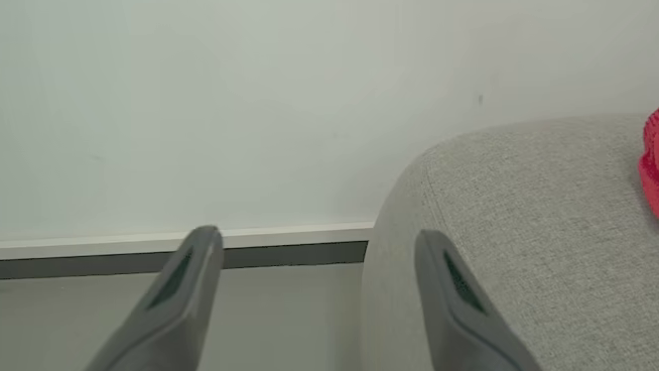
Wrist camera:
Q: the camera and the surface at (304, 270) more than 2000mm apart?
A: no
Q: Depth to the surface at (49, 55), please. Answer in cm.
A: Close to 55.8cm.
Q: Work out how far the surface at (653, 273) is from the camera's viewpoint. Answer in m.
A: The depth is 0.218m.
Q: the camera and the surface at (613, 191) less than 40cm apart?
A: yes
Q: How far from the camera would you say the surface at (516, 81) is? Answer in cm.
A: Approximately 60.4cm.
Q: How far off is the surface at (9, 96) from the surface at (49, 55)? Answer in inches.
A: roughly 3.1in
